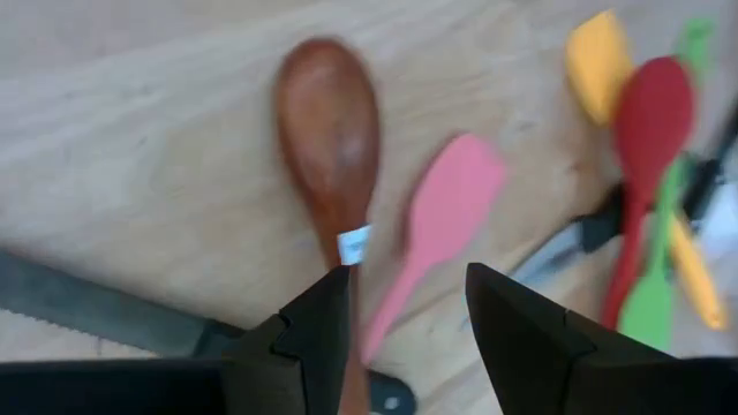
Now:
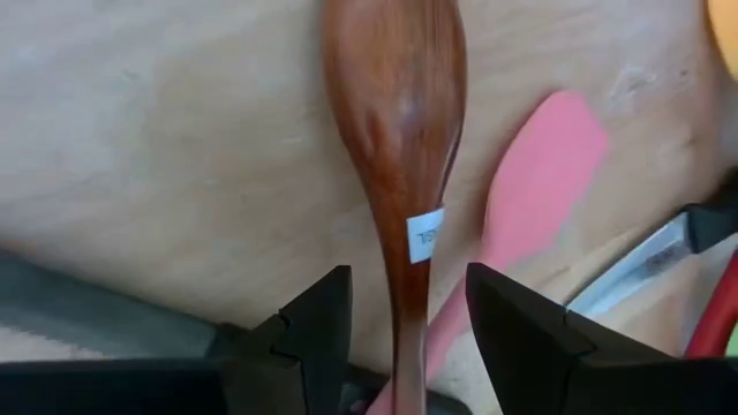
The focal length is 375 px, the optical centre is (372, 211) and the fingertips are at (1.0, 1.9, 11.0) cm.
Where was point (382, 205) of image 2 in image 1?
[322, 224]
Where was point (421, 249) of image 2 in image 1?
[351, 256]
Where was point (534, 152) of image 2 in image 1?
[445, 180]
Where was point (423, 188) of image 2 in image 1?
[349, 209]
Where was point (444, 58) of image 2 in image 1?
[362, 121]
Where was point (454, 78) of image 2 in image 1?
[371, 132]
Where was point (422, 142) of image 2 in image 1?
[350, 179]
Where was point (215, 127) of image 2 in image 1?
[199, 173]
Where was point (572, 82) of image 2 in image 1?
[472, 127]
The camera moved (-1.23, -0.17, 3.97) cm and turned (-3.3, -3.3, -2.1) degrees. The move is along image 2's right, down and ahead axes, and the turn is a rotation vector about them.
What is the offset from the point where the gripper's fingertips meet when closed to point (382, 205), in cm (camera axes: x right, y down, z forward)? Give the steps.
Match in image 1: (322, 224)
Lens distortion: small
Corrected for the turn = (322, 224) rotated by (3.3, 3.3, 2.1) degrees = (344, 201)
Disparity in x = 344 - 382 = -38 px
Pixels from centre = 344 - 372 = -28 px
Depth = (focal length · move right - pixels from centre · move ahead) / disparity = (375 · (-1.23) - (-28) · 3.97) / (-38) = (-461.25 - (-111.16)) / (-38) = -350.09 / (-38) = 9.2 cm
Right of the camera = (x - centre x) · depth / focal length = (382 - 372) · 9.2 / 375 = 0.2 cm
Down from the camera = (y - centre y) · depth / focal length = (205 - 211) · 9.2 / 375 = -0.1 cm
Offset = (right, down, depth) - fingertips = (0.2, -0.1, 9.2) - (1.0, 1.9, 11.0) = (-0.8, -2.0, -1.8) cm
Would closing now pinch that exact spot? no
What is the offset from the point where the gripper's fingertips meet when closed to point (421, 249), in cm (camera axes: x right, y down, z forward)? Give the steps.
Match in image 1: (351, 256)
Lens distortion: small
Corrected for the turn = (351, 256) rotated by (3.3, 3.3, 2.1) degrees = (371, 234)
Disparity in x = 371 - 421 = -50 px
Pixels from centre = 371 - 372 = -1 px
Depth = (focal length · move right - pixels from centre · move ahead) / disparity = (375 · (-1.23) - (-1) · 3.97) / (-50) = (-461.25 - (-3.97)) / (-50) = -457.28 / (-50) = 9.1 cm
Right of the camera = (x - centre x) · depth / focal length = (421 - 372) · 9.1 / 375 = 1.2 cm
Down from the camera = (y - centre y) · depth / focal length = (249 - 211) · 9.1 / 375 = 0.9 cm
Offset = (right, down, depth) - fingertips = (1.2, 0.9, 9.1) - (1.0, 1.9, 11.0) = (0.2, -1.0, -1.9) cm
Would closing now pinch that exact spot? maybe
